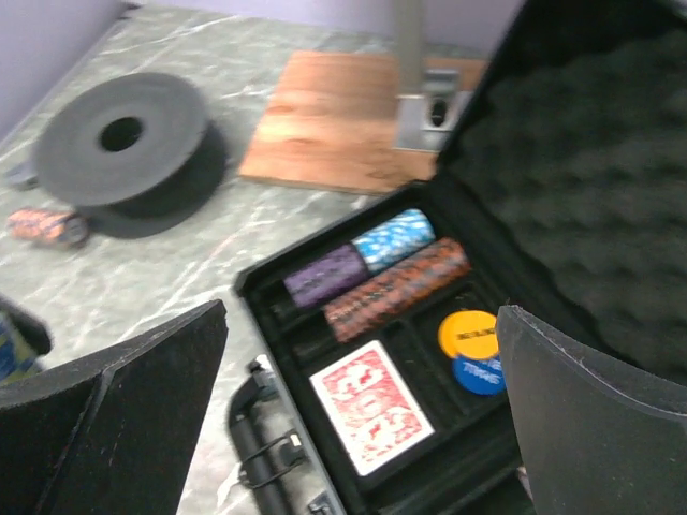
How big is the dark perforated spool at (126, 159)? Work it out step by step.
Physical size ~ 17.8 cm
Endpoints: (53, 194), (209, 121)
Size in pixels = sqrt((209 - 53)**2 + (194 - 121)**2) = 172 px
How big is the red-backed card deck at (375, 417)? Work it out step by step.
Physical size ~ 9.0 cm
Endpoints: (340, 359), (398, 455)
Size in pixels = sqrt((398 - 340)**2 + (455 - 359)**2) = 112 px
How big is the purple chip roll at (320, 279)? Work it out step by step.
Physical size ~ 7.2 cm
Endpoints: (291, 295), (362, 259)
Size in pixels = sqrt((362 - 291)**2 + (295 - 259)**2) = 80 px
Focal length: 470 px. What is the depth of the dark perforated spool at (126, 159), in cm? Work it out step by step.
Depth = focal length * physical size / size in pixels = 470 * 17.8 / 172 = 48.6 cm
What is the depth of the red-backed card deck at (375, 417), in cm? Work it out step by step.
Depth = focal length * physical size / size in pixels = 470 * 9.0 / 112 = 37.8 cm
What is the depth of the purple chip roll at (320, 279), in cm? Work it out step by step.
Depth = focal length * physical size / size in pixels = 470 * 7.2 / 80 = 42.3 cm
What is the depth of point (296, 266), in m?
0.440
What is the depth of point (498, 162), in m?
0.410
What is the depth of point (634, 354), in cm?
34.1
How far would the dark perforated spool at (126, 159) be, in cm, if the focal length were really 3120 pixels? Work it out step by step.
Depth = focal length * physical size / size in pixels = 3120 * 17.8 / 172 = 322.9 cm
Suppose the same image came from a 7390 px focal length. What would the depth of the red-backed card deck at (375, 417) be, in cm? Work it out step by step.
Depth = focal length * physical size / size in pixels = 7390 * 9.0 / 112 = 593.8 cm
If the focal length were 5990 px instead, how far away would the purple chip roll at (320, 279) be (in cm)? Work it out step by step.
Depth = focal length * physical size / size in pixels = 5990 * 7.2 / 80 = 539.1 cm
